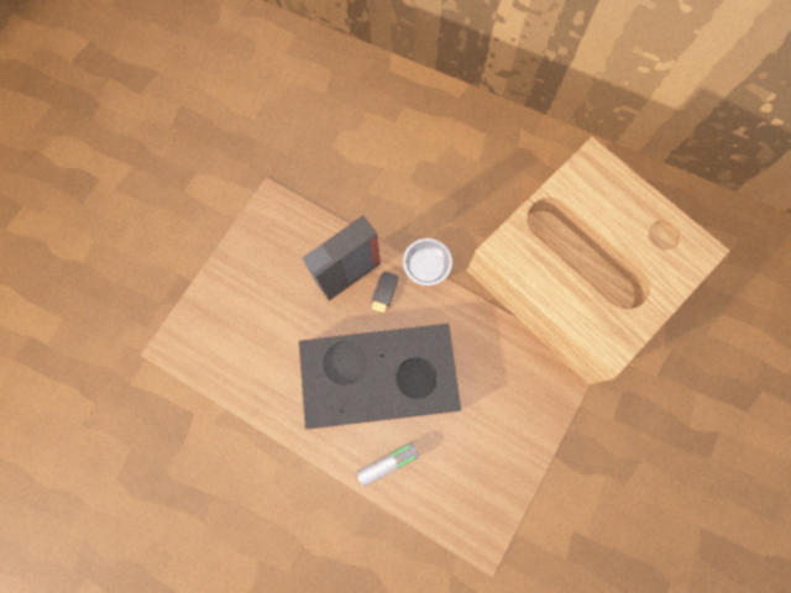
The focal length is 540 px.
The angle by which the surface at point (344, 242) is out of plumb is 90 deg.
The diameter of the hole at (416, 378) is 0.04 meters.
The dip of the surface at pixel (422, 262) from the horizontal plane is 0 deg.
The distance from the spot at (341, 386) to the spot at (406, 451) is 0.09 meters.
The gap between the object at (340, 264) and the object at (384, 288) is 0.01 meters.
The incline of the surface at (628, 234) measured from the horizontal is 0 deg.
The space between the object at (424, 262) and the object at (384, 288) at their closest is 0.01 meters.
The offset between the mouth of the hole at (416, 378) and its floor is 0.02 meters.
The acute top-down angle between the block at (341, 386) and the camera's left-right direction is 7 deg.
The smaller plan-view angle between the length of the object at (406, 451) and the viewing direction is 63 deg.
